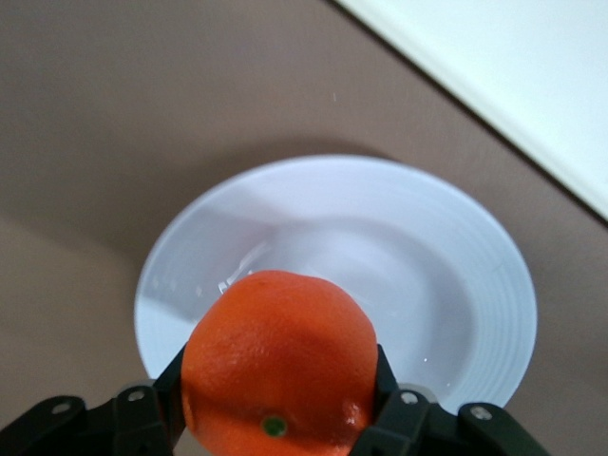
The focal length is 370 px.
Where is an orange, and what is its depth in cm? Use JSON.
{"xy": [280, 362], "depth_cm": 11.4}
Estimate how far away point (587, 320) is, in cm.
22.6
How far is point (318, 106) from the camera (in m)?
0.18
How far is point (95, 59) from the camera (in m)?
0.18
